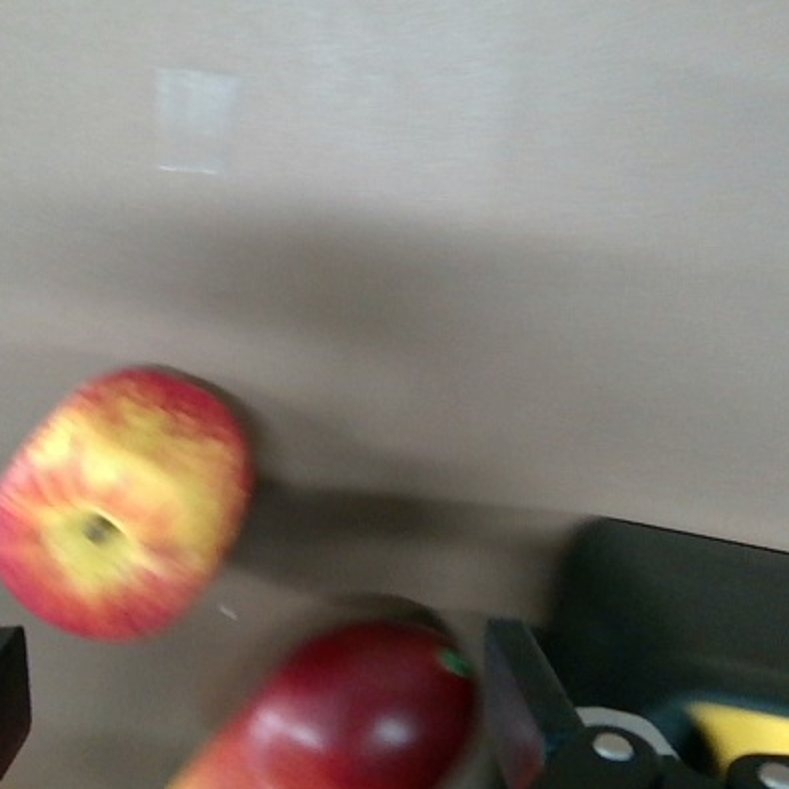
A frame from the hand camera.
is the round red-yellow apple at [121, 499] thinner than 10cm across Yep
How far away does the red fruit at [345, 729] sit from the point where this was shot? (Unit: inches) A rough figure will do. The camera is 9in from the red fruit at [345, 729].
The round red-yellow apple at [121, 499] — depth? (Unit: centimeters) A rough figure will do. Somewhere near 20cm.
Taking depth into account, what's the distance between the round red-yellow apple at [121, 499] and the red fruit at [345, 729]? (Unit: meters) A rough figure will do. Around 0.10m.
